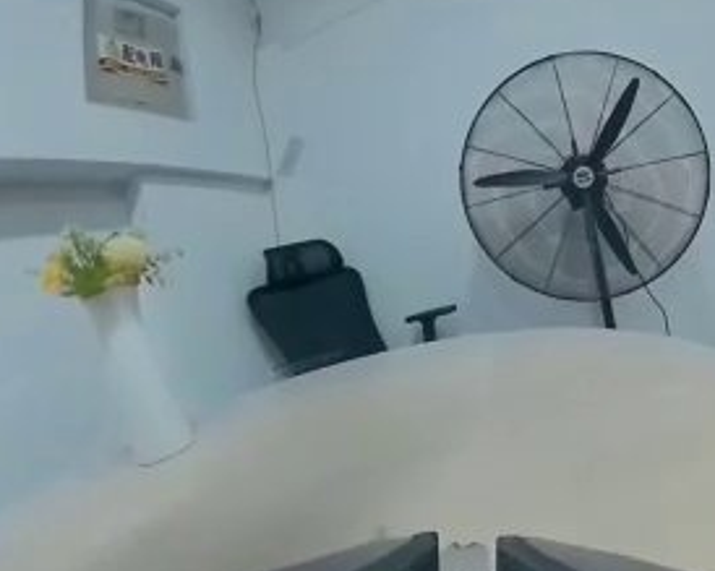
Does the point at (340, 175) lie beyond 3.6 m of the camera? Reply YES or NO. -> NO
How far does the point at (215, 355) lie from the point of view of this shot? Roughly is fine. -> ~1.5 m
What distance separates the point at (296, 160) from the camera? Roughly is fine. -> ~2.0 m
In this picture, how far from the camera is the point at (632, 134)? Roughly is fine. -> ~1.0 m
what is distance of the point at (559, 358) to the camera
Roughly is fine. -> ~0.5 m
The point at (570, 11) — depth? Roughly is fine. -> ~1.3 m
how about the point at (473, 126), is it farther than 3 m from the camera
Reply YES or NO. -> NO
